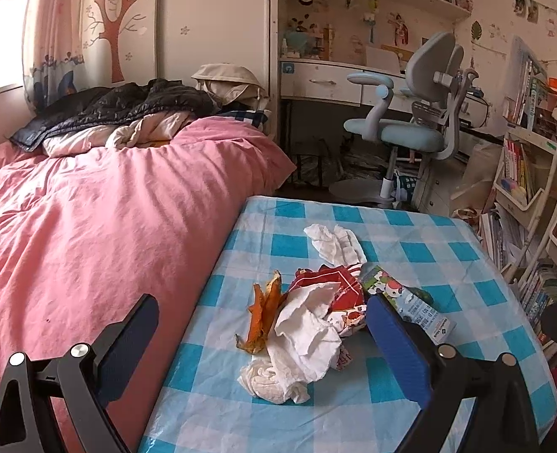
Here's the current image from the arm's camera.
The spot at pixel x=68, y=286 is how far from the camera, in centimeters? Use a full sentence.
In camera coordinates, the spot at pixel x=68, y=286 has a depth of 22.0cm.
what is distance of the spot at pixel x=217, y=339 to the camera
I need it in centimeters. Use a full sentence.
The depth of the spot at pixel x=217, y=339 is 24.9cm.
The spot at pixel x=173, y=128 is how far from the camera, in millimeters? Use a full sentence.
The distance between the lens and the spot at pixel x=173, y=128 is 772mm.
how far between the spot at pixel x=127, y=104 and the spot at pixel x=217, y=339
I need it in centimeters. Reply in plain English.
Straight-line distance, the spot at pixel x=127, y=104 to the spot at pixel x=217, y=339: 103.9cm.
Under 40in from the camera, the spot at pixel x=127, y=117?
yes
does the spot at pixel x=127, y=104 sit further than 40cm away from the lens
yes
